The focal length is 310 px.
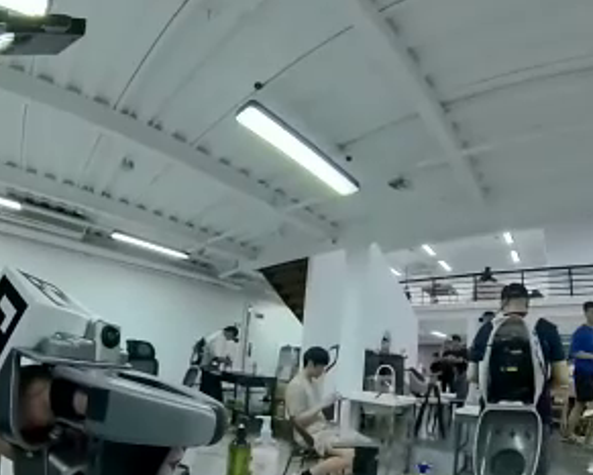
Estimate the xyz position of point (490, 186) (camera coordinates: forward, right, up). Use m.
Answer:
(2.804, 1.869, 0.588)

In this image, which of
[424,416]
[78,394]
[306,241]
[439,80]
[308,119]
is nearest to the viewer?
[78,394]

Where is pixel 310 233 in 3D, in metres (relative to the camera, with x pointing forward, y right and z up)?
(3.957, 0.178, 0.056)

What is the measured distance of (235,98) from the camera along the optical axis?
2.333 metres

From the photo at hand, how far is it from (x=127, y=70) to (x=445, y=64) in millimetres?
2078

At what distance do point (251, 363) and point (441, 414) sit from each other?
326.2 centimetres

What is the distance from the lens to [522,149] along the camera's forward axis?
2.253 meters

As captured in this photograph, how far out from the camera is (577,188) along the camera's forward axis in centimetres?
230.6

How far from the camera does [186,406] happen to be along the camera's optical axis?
0.144m

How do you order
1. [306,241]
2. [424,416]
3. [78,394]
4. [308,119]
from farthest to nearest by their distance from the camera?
[306,241]
[424,416]
[308,119]
[78,394]

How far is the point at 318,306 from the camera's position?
4097 millimetres

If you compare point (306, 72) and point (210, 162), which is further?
point (210, 162)

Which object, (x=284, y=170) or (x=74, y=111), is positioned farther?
(x=284, y=170)

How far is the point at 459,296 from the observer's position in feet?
19.104

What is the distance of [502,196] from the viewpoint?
2.777 m

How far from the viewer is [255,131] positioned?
2167mm

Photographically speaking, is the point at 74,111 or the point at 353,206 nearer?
the point at 74,111

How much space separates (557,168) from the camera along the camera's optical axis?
229.9 centimetres

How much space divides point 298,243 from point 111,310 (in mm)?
3251

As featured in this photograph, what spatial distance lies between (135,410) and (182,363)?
18.406 ft

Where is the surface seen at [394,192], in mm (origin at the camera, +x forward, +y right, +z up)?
(3251, 1016, 498)

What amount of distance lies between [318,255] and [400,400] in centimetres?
234.4

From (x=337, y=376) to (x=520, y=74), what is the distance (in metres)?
3.268
